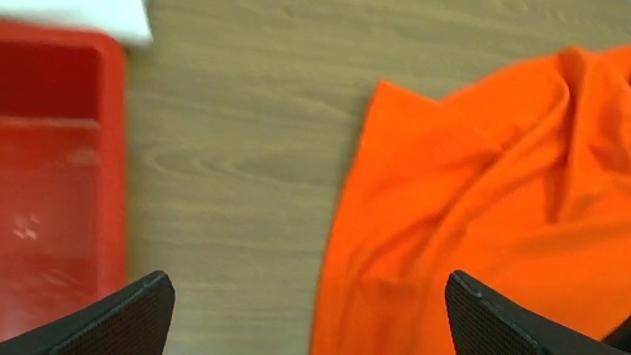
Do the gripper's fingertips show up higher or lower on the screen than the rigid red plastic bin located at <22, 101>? lower
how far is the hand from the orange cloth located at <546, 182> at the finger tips 0.363 metres
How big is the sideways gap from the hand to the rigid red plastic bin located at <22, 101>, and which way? left 0.194 metres
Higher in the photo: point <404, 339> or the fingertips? the fingertips
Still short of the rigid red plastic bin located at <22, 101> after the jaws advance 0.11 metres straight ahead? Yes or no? yes
